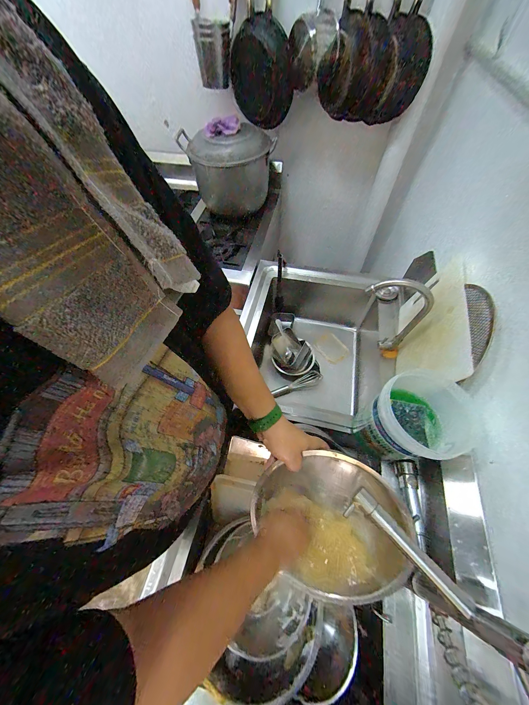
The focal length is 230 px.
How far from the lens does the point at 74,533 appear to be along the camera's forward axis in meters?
0.18

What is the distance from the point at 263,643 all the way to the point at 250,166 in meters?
1.32

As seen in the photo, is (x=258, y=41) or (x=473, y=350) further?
(x=258, y=41)

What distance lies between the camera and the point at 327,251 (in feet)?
4.95

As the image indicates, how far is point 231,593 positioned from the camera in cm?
33.4

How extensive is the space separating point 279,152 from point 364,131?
1.409 ft

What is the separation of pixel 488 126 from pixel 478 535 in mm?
927

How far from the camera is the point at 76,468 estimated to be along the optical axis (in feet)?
0.55

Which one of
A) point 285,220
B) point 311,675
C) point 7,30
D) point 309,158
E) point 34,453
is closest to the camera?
point 7,30

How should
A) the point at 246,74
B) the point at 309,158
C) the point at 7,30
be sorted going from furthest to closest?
1. the point at 309,158
2. the point at 246,74
3. the point at 7,30

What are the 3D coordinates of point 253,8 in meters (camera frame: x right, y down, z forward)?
(-0.037, -1.121, 0.763)

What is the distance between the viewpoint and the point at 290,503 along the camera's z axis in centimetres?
48.2

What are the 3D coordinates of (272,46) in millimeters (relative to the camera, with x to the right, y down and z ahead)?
(29, -1055, 807)

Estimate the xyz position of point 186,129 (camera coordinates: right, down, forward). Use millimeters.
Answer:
(-300, -861, 904)

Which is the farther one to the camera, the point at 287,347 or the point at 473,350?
the point at 287,347

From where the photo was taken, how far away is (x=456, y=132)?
0.71 m

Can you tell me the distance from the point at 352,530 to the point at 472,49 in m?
1.10

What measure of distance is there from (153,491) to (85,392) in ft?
0.45

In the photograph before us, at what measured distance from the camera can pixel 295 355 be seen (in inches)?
36.93

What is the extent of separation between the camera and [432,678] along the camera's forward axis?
0.41 m

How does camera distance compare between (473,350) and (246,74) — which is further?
(246,74)

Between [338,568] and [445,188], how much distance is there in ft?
4.21

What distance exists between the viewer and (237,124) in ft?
2.82
